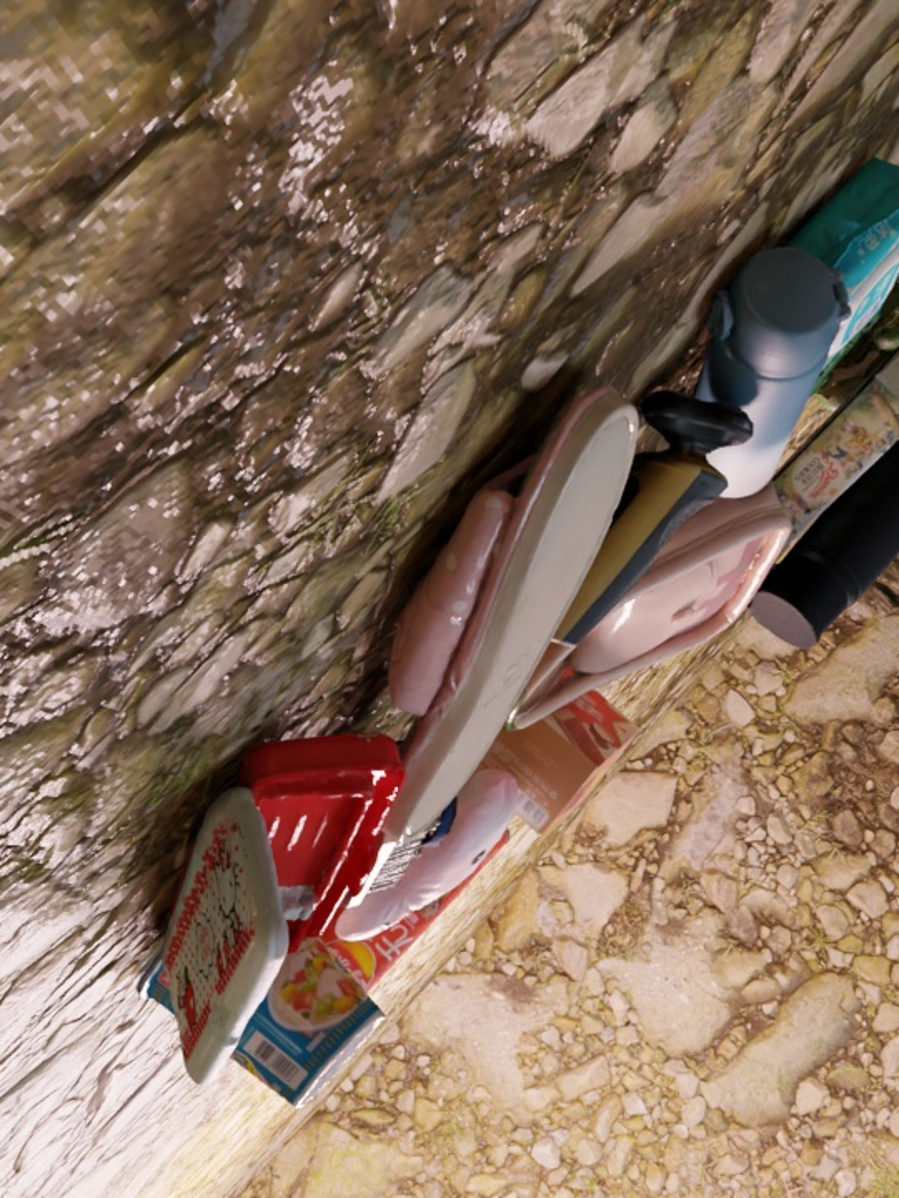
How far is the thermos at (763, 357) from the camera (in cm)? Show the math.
Edge pixels: (822, 261), (722, 497)
True size parallel to the image plane ≈ 14.4 cm
Size in the image = √((822 − 722)² + (497 − 261)²) = 256 px
Focal length ≈ 1530 px
Depth = focal length × true size ÷ size in the image = 1530 × 14.4 ÷ 256 = 86.1 cm
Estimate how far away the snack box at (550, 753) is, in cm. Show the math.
Edge pixels: (520, 818), (624, 715)
True size parallel to the image plane ≈ 11.0 cm
Size in the image = √((624 − 520)² + (818 − 715)²) = 146 px
Depth = focal length × true size ÷ size in the image = 1530 × 11.0 ÷ 146 = 115.3 cm
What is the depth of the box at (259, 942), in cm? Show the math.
Edge pixels: (325, 736), (292, 1101)
True size parallel to the image plane ≈ 17.6 cm
Size in the image = √((325 − 292)² + (1101 − 736)²) = 366 px
Depth = focal length × true size ÷ size in the image = 1530 × 17.6 ÷ 366 = 73.6 cm
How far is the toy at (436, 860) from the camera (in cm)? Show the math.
Edge pixels: (511, 775), (349, 941)
True size parallel to the image plane ≈ 16.1 cm
Size in the image = √((511 − 349)² + (941 − 775)²) = 232 px
Depth = focal length × true size ÷ size in the image = 1530 × 16.1 ÷ 232 = 106.2 cm
